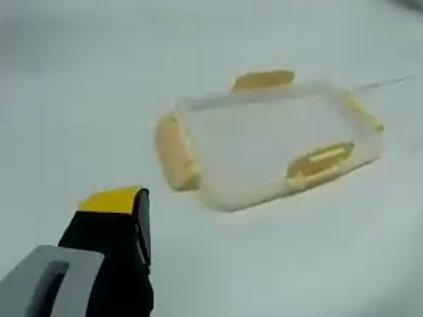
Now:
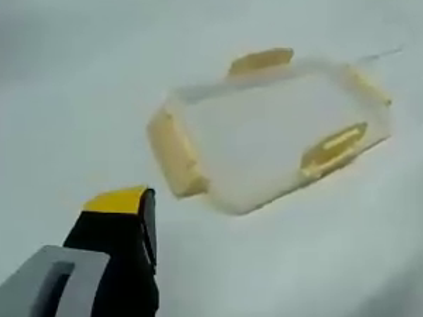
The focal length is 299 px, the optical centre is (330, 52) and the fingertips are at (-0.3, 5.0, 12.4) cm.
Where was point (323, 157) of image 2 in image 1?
[309, 169]
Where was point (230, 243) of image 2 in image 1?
[220, 237]
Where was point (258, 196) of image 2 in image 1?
[247, 198]
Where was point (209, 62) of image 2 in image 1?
[217, 76]
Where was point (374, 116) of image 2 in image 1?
[365, 140]
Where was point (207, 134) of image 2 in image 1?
[208, 139]
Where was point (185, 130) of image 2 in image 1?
[188, 133]
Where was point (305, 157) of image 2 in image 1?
[291, 167]
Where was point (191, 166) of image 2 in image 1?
[189, 165]
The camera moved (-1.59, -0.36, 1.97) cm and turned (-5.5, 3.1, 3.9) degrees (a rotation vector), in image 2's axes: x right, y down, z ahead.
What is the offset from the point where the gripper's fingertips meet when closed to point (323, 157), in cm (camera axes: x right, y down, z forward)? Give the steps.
Match in image 1: (309, 169)
Lens distortion: small
Corrected for the turn = (309, 169) rotated by (5.5, -3.1, -3.9) degrees = (300, 139)
Shift in x = 300 - 323 = -23 px
Pixels from centre = 300 - 330 = -30 px
Depth = (focal length * move right - pixels from centre * move ahead) / shift = (299 * (-1.59) - (-30) * 1.97) / (-23) = (-475.41 - (-59.1)) / (-23) = -416.31 / (-23) = 18.1 cm
Right of the camera ≈ -0.5 cm
Down from the camera ≈ 6.6 cm
From the fingertips = (right, down, depth) - fingertips = (-0.5, 6.6, 18.1) - (-0.3, 5.0, 12.4) = (-0.2, 1.6, 5.7) cm
Between the fingers? no
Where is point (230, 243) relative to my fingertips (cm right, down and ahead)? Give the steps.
Match in image 1: (220, 237)
Lens distortion: too large to triangulate
Estimated depth ≈ 13.3 cm
Right of the camera ≈ -5.5 cm
Down from the camera ≈ 10.5 cm
From the fingertips = (right, down, depth) - fingertips = (-5.5, 10.5, 13.3) - (-0.3, 5.0, 12.4) = (-5.2, 5.5, 0.9) cm
Between the fingers? no
